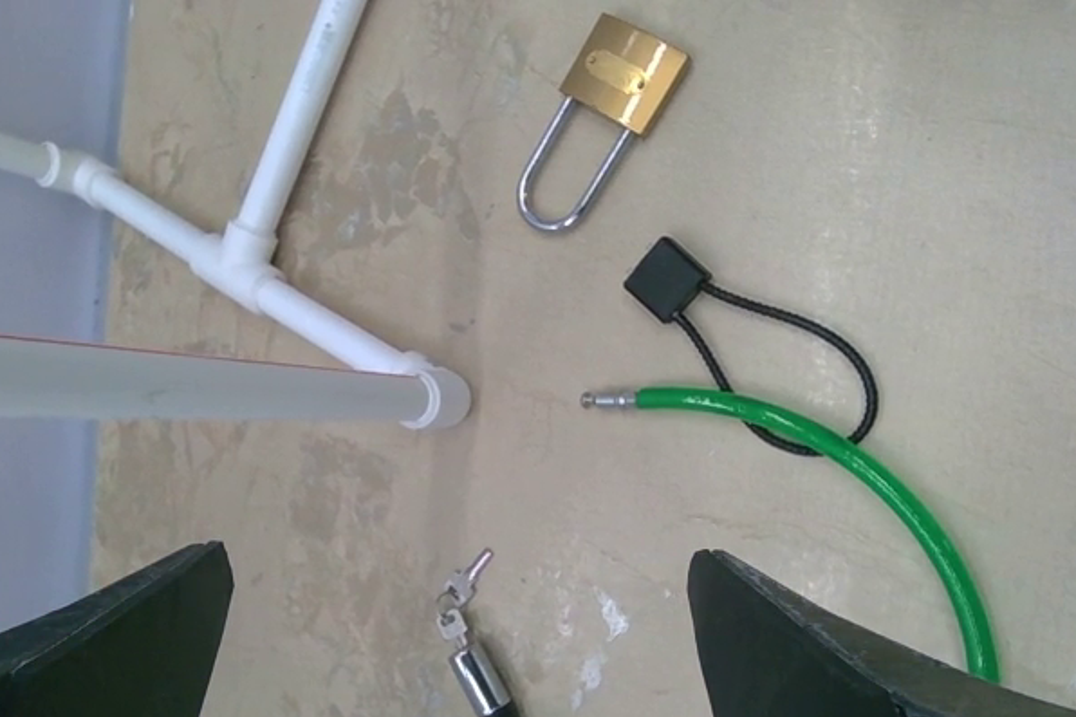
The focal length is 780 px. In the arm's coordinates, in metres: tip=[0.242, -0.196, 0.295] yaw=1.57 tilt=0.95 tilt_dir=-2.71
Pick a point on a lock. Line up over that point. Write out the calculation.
Lock: pixel (627, 71)
Spot straight below the gripper: (755, 487)
Offset right in the picture: about -0.062 m
Offset up in the picture: about 0.216 m
Picture right, in the arm's axes = (cos(yaw), sin(yaw)) = (cos(1.57), sin(1.57)) = (0.001, 1.000)
Picture up, in the arm's axes = (-sin(yaw), cos(yaw)) = (-1.000, 0.001)
Move = offset right * picture right + offset up * picture up = -0.062 * (0.001, 1.000) + 0.216 * (-1.000, 0.001) = (-0.216, -0.062) m
Goal = tip + move = (0.242, -0.196) + (-0.216, -0.062) = (0.026, -0.258) m
Distance to move = sqrt((-0.216)^2 + (-0.062)^2) = 0.225 m
Lined up to begin with (within 0.02 m)? 0.225 >= 0.02, so no
